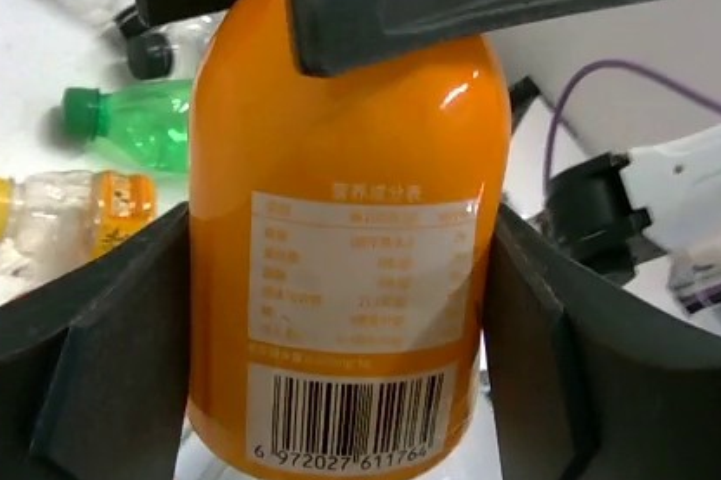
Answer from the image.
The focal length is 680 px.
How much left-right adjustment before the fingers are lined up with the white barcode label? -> Right 0.003 m.
